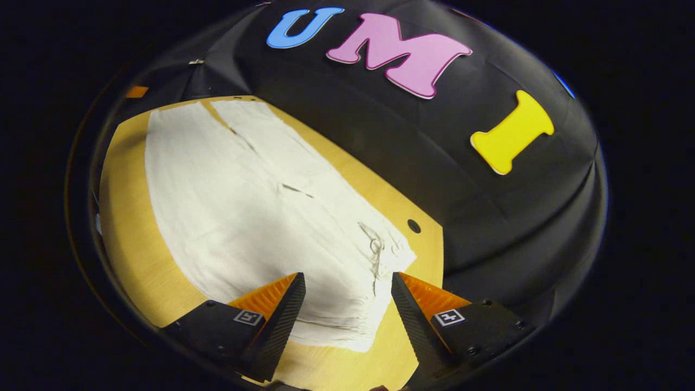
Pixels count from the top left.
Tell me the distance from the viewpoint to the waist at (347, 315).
20.7 centimeters
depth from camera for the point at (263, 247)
22.3 centimeters
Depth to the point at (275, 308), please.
8.2 centimeters
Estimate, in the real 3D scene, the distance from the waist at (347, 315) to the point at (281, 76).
86.3 centimeters
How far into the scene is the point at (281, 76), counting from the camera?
49.7 centimeters
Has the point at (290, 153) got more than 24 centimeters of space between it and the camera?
yes
